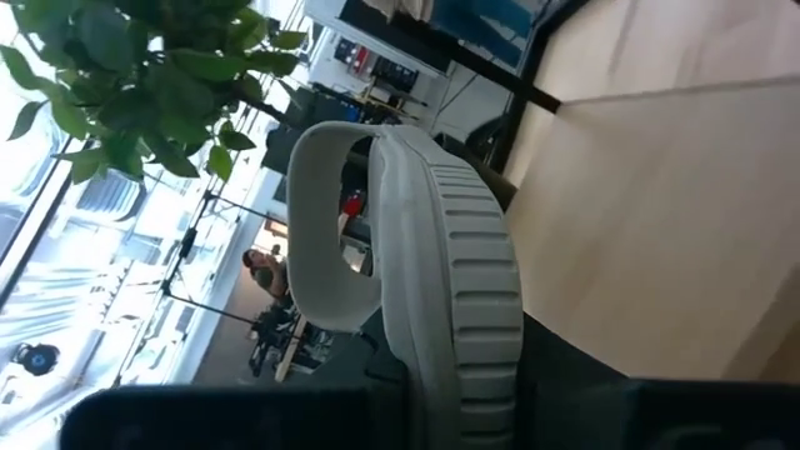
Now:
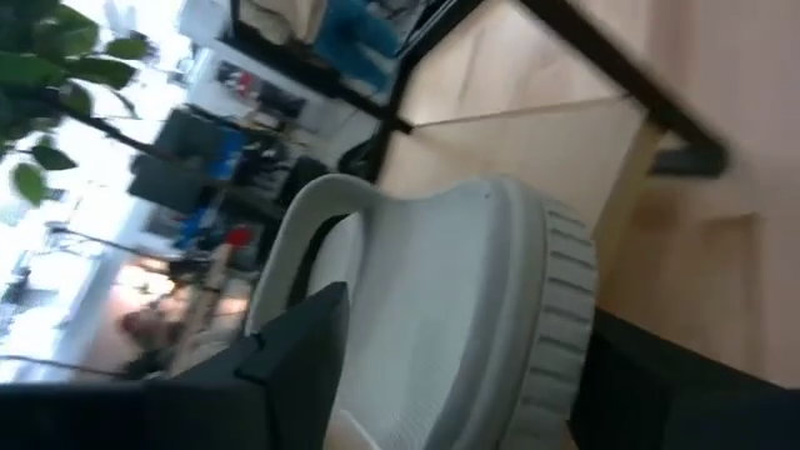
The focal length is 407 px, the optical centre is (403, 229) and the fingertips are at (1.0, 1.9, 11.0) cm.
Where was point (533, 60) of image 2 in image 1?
[710, 21]
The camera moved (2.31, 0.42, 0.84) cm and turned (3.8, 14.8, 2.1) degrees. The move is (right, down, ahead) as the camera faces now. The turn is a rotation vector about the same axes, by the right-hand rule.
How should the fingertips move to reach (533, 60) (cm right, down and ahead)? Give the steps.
In image 1: (710, 21)
Lens distortion: small, but the point shifts too little to triangulate reliably
Estimated depth ≈ 27.9 cm
Right of the camera = (x - centre x) * depth / focal length = (533 - 403) * 27.9 / 407 = 8.9 cm
Down from the camera = (y - centre y) * depth / focal length = (60 - 229) * 27.9 / 407 = -11.6 cm
From the fingertips = (right, down, depth) - fingertips = (8.9, -11.6, 27.9) - (1.0, 1.9, 11.0) = (7.9, -13.5, 16.9) cm
Between the fingers? no
